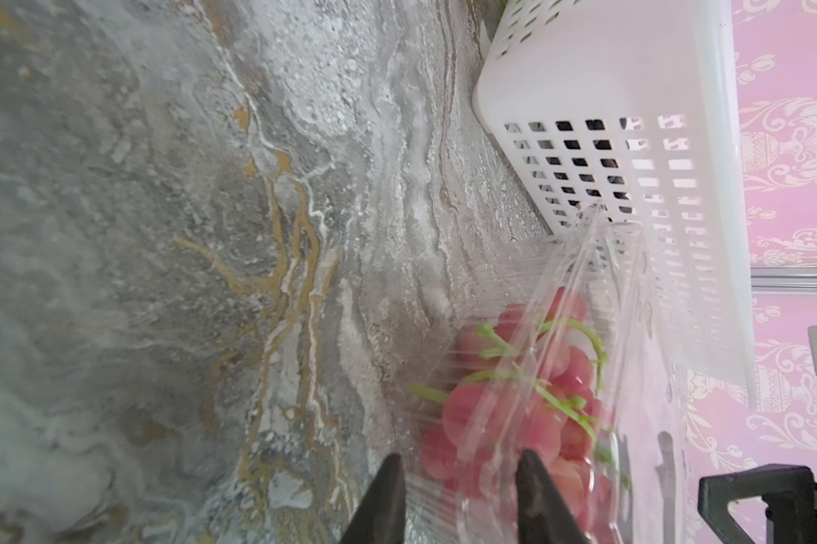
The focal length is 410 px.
Operator: In the approach direction, what's the distance between the fingertips and the white basket near (607, 106)? No need to be exact. Reply in plain English.
Robot: Along the tool axis, the white basket near (607, 106) sits beyond the tool tip by 95 millimeters.
Operator: Distance and direction, both horizontal and vertical, from the gripper's aim to the white basket near (607, 106)? No need to be exact. Reply in plain English.
Robot: Getting the TCP in line with the white basket near (607, 106) takes 54 millimeters right and 60 millimeters up.
